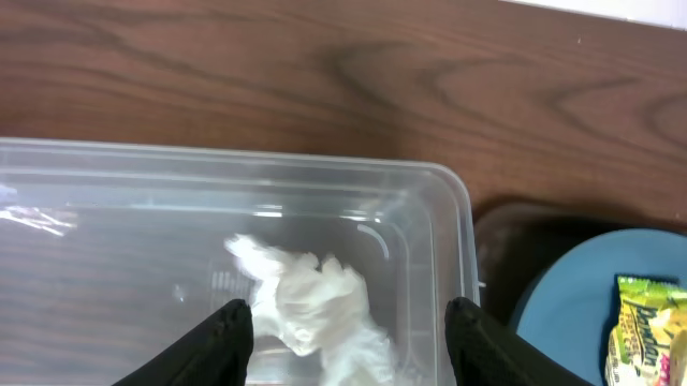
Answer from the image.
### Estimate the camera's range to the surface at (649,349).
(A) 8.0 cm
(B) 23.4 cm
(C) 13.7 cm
(B) 23.4 cm

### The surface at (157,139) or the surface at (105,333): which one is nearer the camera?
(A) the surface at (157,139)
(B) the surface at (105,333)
(B) the surface at (105,333)

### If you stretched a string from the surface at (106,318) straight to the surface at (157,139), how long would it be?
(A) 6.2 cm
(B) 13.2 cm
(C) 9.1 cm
(B) 13.2 cm

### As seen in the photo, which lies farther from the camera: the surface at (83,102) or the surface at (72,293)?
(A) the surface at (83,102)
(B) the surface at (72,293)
(A) the surface at (83,102)

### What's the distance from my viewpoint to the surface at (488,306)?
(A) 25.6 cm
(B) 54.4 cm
(A) 25.6 cm

